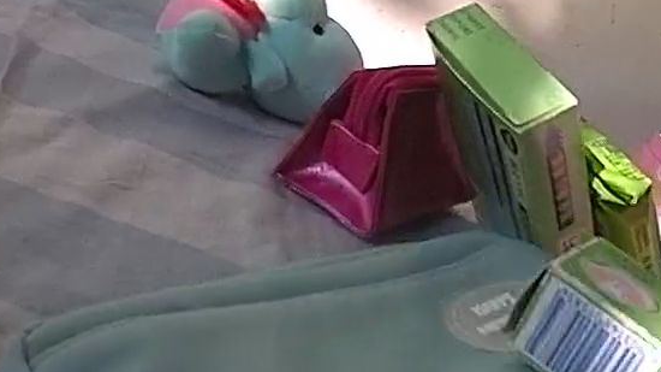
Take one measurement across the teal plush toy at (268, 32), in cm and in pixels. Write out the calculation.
Actual span ~ 10.0 cm
Endpoints: (170, 0), (362, 63)
Span in pixels = sqrt((362 - 170)**2 + (63 - 0)**2) = 202 px
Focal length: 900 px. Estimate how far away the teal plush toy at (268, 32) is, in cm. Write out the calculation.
Depth = focal length * actual span / span in pixels = 900 * 10.0 / 202 = 44.6 cm
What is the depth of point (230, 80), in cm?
41.7
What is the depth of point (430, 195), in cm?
40.4
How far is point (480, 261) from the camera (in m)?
0.318
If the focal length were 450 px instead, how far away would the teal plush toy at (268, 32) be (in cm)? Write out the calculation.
Depth = focal length * actual span / span in pixels = 450 * 10.0 / 202 = 22.3 cm
